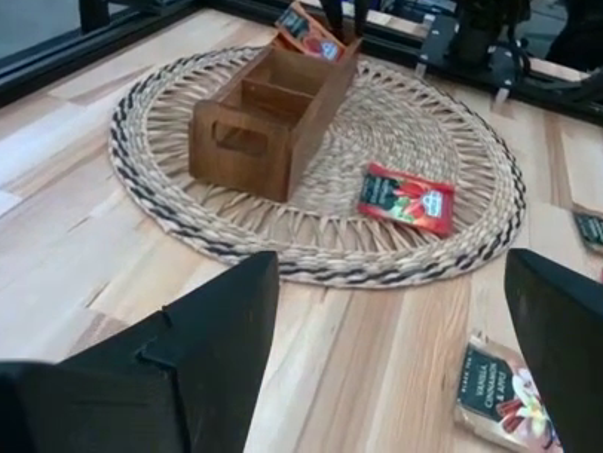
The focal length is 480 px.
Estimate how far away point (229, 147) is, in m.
0.341
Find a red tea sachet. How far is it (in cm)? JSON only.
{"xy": [406, 199], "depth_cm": 39.2}
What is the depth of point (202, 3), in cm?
65.5
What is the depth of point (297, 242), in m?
0.338
